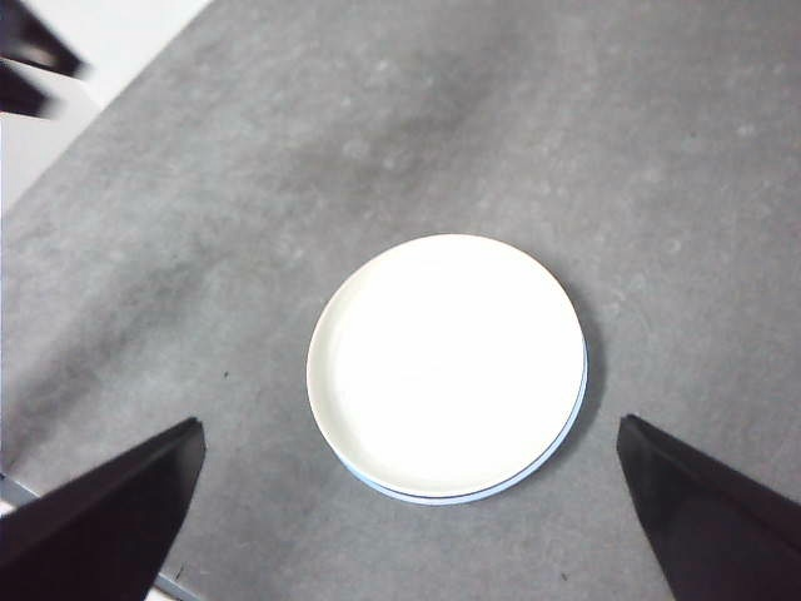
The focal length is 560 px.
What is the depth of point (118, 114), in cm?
82.1
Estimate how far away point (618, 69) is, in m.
0.576
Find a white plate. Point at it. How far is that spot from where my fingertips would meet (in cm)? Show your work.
Where the fingertips would meet: at (414, 434), depth ≈ 12.3 cm
White plate: at (446, 374), depth ≈ 43.2 cm
Forward = object depth − fingertip depth = 43.2 − 12.3 = 30.9 cm
Right of the fingertips ≈ 2.6 cm
Down from the fingertips ≈ 2.9 cm
Distance = √(forward² + right² + down²) = √(30.9² + 2.6² + 2.9²) = 31.1 cm
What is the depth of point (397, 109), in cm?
64.2
